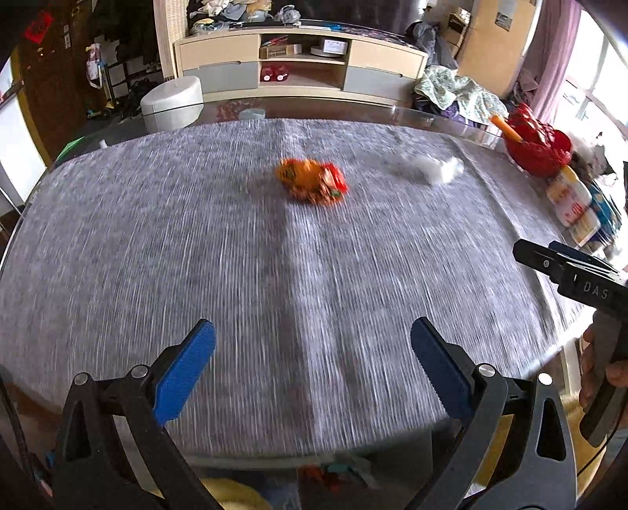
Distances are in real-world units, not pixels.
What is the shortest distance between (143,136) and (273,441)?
45.0 centimetres

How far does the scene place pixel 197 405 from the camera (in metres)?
0.128

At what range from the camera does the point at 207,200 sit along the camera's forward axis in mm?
228

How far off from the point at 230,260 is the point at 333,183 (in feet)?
0.362

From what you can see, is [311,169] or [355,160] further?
[355,160]

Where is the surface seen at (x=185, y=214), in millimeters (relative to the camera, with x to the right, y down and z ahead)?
(-128, -38, 214)

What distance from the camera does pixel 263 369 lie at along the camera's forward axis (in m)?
0.150

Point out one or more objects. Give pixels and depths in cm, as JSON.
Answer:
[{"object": "grey tablecloth", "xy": [197, 242], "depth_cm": 20.0}]

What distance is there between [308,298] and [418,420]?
0.426ft

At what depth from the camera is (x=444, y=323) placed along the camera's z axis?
0.181 metres

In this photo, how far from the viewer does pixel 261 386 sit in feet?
0.470

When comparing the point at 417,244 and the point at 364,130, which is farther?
the point at 364,130

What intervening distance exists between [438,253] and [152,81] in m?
2.037

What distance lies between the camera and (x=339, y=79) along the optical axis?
123.0cm

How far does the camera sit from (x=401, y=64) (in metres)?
1.060

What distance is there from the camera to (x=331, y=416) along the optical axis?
5.37 inches

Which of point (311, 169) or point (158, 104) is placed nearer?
point (311, 169)

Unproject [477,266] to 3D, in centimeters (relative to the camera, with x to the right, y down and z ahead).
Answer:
(17.4, 1.5, 21.8)
